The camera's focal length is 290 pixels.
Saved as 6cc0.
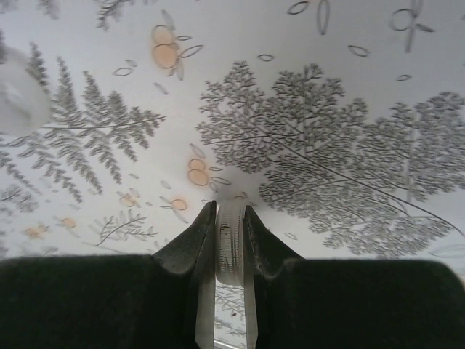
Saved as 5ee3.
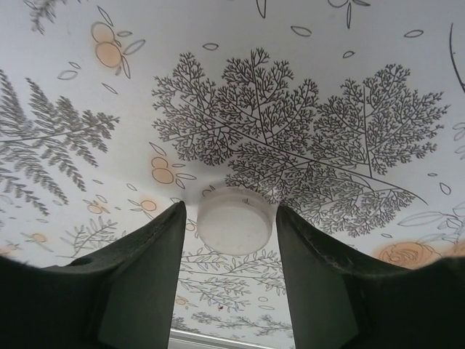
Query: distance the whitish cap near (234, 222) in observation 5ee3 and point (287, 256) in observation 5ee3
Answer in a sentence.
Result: As the crow flies, the whitish cap near (234, 222) in observation 5ee3 to point (287, 256) in observation 5ee3 is 1.2 inches.
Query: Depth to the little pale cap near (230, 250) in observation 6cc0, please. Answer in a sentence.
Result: Seen from the camera, the little pale cap near (230, 250) in observation 6cc0 lies at a depth of 5.1 inches.
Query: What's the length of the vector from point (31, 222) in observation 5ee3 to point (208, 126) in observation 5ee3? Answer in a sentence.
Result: The actual distance between point (31, 222) in observation 5ee3 and point (208, 126) in observation 5ee3 is close to 5.4 inches.
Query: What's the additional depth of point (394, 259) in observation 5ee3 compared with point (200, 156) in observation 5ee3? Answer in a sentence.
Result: Point (394, 259) in observation 5ee3 is farther from the camera than point (200, 156) in observation 5ee3 by 1.1 inches.
